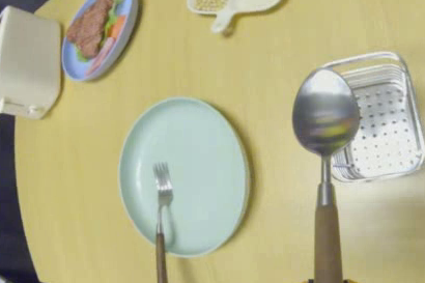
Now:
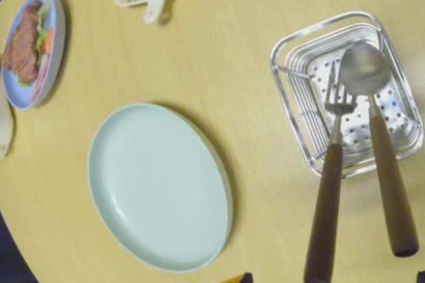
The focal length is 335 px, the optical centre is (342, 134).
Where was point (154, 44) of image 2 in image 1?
[214, 51]
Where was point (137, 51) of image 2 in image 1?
[197, 55]
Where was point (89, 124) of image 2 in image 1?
[135, 109]
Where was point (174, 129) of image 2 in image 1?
[214, 126]
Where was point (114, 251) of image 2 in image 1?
[120, 227]
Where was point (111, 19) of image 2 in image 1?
[180, 22]
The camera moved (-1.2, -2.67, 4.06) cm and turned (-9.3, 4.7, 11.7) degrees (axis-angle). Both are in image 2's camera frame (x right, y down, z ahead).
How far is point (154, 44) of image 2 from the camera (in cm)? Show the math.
In image 1: (214, 51)
Lens distortion: too large to triangulate
Depth ≈ 32.2 cm
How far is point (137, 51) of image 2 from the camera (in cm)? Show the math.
In image 1: (197, 55)
Lens distortion: too large to triangulate
Depth ≈ 32.7 cm
